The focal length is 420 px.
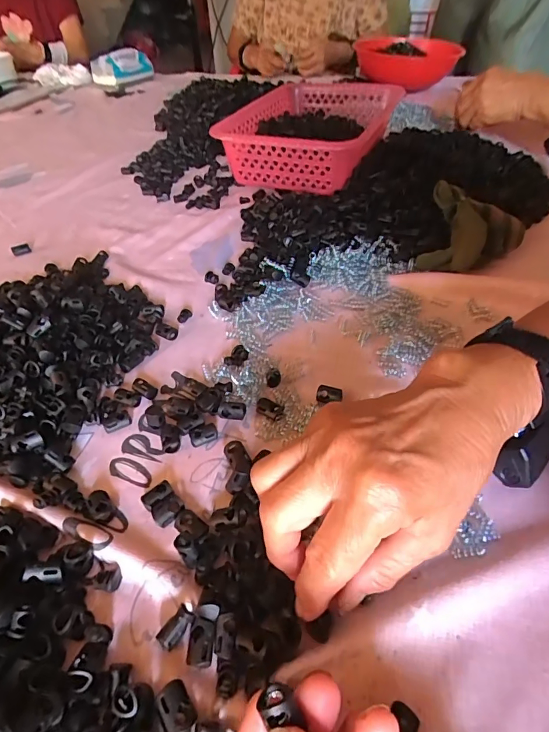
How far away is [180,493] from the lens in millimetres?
278

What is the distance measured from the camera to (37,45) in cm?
121.1

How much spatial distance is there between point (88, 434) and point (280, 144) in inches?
16.19

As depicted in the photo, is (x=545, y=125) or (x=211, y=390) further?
(x=545, y=125)

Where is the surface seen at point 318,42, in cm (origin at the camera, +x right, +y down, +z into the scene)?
(11.1, -81.3, 105.1)

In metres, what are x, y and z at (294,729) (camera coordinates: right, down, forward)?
(0.007, 0.129, 0.148)

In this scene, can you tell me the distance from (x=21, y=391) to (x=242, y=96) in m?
0.689

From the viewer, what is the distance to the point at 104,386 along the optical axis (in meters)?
0.343

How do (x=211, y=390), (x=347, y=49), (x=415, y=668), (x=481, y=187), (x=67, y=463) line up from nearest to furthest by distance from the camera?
(x=415, y=668)
(x=67, y=463)
(x=211, y=390)
(x=481, y=187)
(x=347, y=49)

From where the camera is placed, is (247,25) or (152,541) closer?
(152,541)

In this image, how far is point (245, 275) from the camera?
0.440 meters

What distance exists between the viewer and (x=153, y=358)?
1.204 ft

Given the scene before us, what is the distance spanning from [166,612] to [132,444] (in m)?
0.119

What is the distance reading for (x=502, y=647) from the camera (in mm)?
213

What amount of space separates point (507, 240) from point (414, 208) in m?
0.113

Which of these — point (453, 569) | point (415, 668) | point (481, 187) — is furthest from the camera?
point (481, 187)

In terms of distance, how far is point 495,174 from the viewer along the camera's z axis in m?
0.567

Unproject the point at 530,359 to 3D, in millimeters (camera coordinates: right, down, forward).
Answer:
(145, -4, 236)

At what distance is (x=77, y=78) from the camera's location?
1.098m

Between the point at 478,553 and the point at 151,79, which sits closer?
the point at 478,553

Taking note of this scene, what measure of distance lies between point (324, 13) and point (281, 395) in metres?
1.188

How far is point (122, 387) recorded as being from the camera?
0.344 m

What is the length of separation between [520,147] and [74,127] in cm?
80.9
